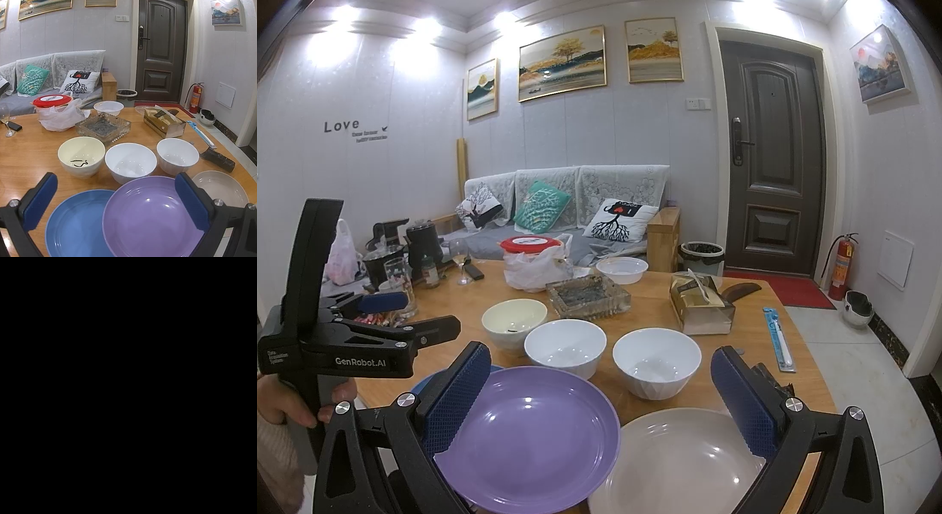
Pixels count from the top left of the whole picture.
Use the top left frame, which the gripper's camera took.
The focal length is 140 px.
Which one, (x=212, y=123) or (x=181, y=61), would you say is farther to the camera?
(x=181, y=61)

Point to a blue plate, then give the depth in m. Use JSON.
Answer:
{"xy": [76, 230], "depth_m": 0.196}

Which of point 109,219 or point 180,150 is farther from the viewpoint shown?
point 180,150

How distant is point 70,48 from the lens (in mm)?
1448

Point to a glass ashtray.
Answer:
(103,125)

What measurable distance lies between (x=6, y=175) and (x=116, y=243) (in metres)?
0.36

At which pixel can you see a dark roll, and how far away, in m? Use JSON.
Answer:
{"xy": [219, 159], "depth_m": 0.374}

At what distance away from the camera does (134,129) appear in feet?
1.81

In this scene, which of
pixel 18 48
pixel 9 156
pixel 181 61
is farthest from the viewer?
pixel 181 61

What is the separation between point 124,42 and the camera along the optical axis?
1.57m

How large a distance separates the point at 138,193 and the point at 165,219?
7.6 cm

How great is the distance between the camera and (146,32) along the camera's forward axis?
1.71 meters

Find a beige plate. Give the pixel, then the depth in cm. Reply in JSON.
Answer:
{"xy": [221, 190], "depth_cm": 29.3}

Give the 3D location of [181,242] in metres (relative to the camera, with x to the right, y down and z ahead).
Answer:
(0.097, 0.192, 0.165)

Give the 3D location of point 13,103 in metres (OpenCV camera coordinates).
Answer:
(-1.206, -0.280, 1.084)

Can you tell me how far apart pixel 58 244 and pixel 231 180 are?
1.467 feet

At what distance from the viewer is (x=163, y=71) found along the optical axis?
82.35 inches

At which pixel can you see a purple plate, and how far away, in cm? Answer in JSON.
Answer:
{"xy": [150, 224], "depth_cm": 20.3}

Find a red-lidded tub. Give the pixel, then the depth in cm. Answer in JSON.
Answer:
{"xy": [55, 111], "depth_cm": 45.9}

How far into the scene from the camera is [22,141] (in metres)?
0.41

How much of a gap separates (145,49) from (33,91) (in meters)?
1.66

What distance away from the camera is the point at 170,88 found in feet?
7.42

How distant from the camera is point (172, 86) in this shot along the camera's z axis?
7.373ft
